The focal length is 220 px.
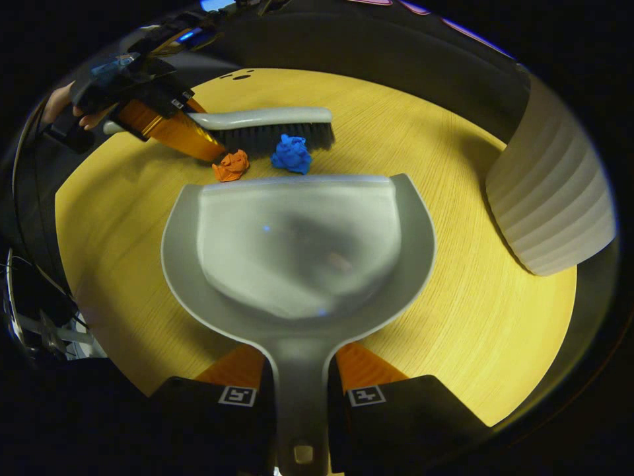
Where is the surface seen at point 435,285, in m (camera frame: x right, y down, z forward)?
(0.103, 0.045, 0.157)

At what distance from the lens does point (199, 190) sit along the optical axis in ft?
0.564

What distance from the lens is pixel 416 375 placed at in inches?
4.85

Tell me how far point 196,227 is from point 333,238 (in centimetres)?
12.1

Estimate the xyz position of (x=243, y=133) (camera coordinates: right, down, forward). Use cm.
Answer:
(-7.4, -12.4, 18.5)

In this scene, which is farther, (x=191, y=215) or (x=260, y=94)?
(x=260, y=94)

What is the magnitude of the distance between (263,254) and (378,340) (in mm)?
120

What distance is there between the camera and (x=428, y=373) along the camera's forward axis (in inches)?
4.82

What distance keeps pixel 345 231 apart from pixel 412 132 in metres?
0.216

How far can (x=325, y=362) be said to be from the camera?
96 millimetres

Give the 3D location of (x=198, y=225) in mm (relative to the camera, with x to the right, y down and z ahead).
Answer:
(-106, -13, 167)

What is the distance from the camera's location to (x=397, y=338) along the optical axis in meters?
0.139

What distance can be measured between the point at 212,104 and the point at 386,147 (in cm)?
34.1

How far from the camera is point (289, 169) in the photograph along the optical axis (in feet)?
0.662

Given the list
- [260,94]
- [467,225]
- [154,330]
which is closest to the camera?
[154,330]

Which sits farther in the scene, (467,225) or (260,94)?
(260,94)

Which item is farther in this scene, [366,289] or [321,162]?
[321,162]

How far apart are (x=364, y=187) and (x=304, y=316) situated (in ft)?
0.433

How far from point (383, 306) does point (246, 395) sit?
0.343ft

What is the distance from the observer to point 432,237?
132 mm

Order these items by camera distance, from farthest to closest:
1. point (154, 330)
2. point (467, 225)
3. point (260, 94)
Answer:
1. point (260, 94)
2. point (467, 225)
3. point (154, 330)

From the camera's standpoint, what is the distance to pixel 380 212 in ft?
0.578

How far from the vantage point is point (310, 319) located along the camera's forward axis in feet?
0.469
